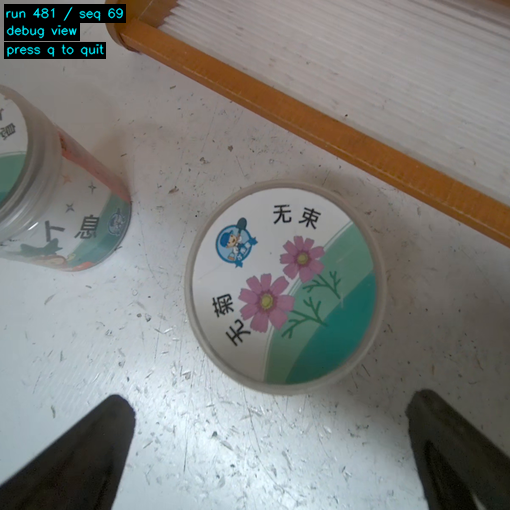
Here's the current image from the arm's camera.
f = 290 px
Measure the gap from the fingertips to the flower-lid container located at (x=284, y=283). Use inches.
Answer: 1.7 inches
